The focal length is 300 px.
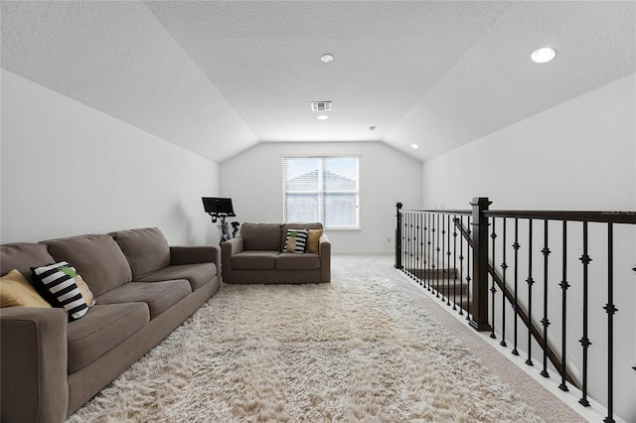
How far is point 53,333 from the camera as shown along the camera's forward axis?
1357 mm

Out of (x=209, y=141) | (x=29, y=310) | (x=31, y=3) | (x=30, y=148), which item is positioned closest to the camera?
(x=29, y=310)

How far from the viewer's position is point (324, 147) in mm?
6730

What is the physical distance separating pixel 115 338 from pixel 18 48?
6.94 feet

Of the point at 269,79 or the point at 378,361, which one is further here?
the point at 269,79

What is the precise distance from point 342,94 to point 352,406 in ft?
11.5

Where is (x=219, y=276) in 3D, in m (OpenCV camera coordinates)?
(-1.22, 0.80, 3.64)

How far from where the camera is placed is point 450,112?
13.4 ft

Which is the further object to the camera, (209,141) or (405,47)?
(209,141)

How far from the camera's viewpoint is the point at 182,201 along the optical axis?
4938mm

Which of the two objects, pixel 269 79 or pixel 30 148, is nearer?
pixel 30 148

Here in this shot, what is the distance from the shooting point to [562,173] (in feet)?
10.1

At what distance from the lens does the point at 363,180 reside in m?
6.76

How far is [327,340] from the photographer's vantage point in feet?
7.59

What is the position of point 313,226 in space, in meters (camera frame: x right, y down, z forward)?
(-0.07, 0.25, 4.82)

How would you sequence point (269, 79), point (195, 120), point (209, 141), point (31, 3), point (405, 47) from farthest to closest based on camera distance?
point (209, 141) → point (195, 120) → point (269, 79) → point (405, 47) → point (31, 3)

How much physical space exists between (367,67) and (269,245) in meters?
2.87

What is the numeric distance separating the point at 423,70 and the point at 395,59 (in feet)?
1.42

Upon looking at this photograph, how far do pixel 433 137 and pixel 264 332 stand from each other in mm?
4296

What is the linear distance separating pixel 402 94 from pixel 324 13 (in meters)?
1.91

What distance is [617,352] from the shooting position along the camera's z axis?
2654 millimetres

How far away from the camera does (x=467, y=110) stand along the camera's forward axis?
386 centimetres

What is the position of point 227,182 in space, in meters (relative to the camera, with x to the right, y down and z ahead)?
(-2.08, -0.67, 6.76)
